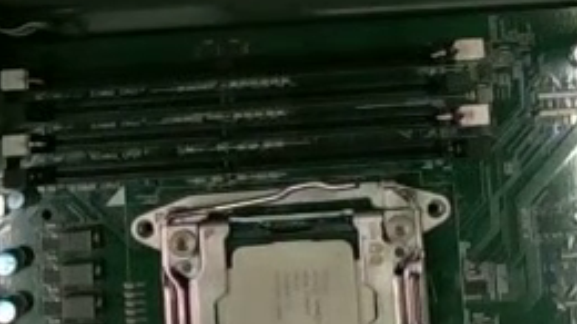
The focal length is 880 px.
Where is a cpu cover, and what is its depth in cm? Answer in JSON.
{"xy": [178, 287], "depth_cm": 27.7}
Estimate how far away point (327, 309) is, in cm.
27.4
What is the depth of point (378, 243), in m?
0.277
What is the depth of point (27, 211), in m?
0.285
